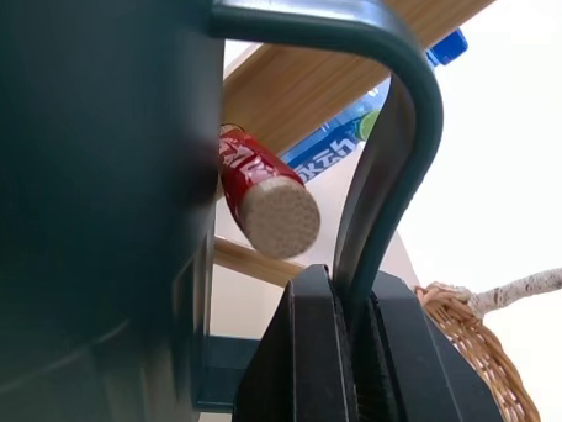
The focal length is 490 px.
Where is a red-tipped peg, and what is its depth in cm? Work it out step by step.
Pixel: (269, 200)
Edge pixels: (230, 210), (291, 170)
Size in the image = √((291 − 230)² + (210 − 170)²) = 73 px
Actual size ≈ 1.0 cm
Depth = focal length × actual size / size in the image = 490 × 1.0 / 73 = 6.7 cm
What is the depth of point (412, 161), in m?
0.062
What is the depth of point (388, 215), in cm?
6.7
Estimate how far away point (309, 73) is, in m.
0.116
